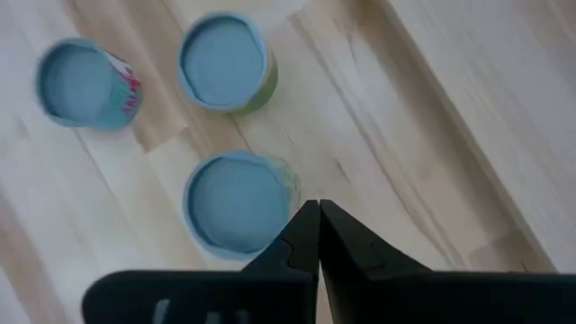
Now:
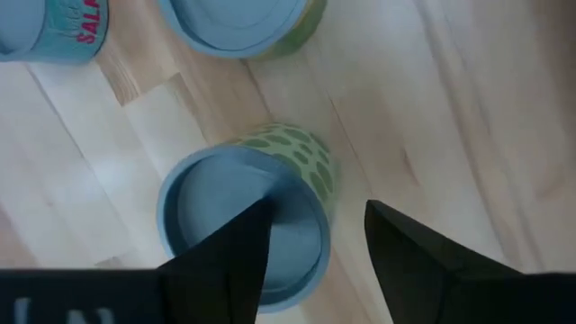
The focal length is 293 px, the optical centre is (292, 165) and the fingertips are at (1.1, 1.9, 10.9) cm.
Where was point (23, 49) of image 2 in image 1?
[91, 117]
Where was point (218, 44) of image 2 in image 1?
[213, 102]
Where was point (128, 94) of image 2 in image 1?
[150, 144]
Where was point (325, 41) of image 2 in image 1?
[280, 102]
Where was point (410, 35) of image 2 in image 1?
[330, 97]
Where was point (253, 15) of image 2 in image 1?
[235, 87]
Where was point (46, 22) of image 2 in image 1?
[108, 101]
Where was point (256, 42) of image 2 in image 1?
[238, 101]
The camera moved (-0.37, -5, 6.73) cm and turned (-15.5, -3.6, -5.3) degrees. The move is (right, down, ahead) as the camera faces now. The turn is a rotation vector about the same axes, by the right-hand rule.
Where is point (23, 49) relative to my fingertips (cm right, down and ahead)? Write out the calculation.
Same point in image 1: (91, 117)
Lens distortion: small
With the camera's turn undone = (91, 117) rotated by (15.5, 3.6, 5.3) degrees = (109, 14)
Shift in x = 109 − 23 = 86 px
Pixels from centre = 109 − 292 = -183 px
Depth = (focal length × move right − pixels from centre × move ahead) ÷ shift = (293 × (-0.37) − (-183) × 6.73) ÷ 86 = (-108.41 − (-1231.59)) ÷ 86 = 1123.18 ÷ 86 = 13.1 cm
Right of the camera ≈ -12.2 cm
Down from the camera ≈ -5.2 cm
From the fingertips = (right, down, depth) − fingertips = (-12.2, -5.2, 13.1) − (1.1, 1.9, 10.9) = (-13.3, -7.1, 2.2) cm
Between the fingers? no
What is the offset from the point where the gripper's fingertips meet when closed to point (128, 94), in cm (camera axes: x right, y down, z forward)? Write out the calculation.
Same point in image 1: (150, 144)
Lens distortion: small
With the camera's turn undone = (150, 144) rotated by (15.5, 3.6, 5.3) degrees = (170, 50)
Shift in y = 50 − 94 = -44 px
Pixels from centre = 50 − 165 = -115 px
Depth = (focal length × move down − pixels from centre × move ahead) ÷ shift = (293 × (-5) − (-115) × 6.73) ÷ (-44) = (-1465 − (-773.95)) ÷ (-44) = -691.05 ÷ (-44) = 15.7 cm
Right of the camera = (x − centre x) × depth ÷ focal length = (128 − 292) × 15.7 ÷ 293 = -8.8 cm
Down from the camera = (y − centre y) × depth ÷ focal length = (94 − 165) × 15.7 ÷ 293 = -3.8 cm
From the fingertips = (right, down, depth) − fingertips = (-8.8, -3.8, 15.7) − (1.1, 1.9, 10.9) = (-9.9, -5.7, 4.8) cm
Between the fingers? no
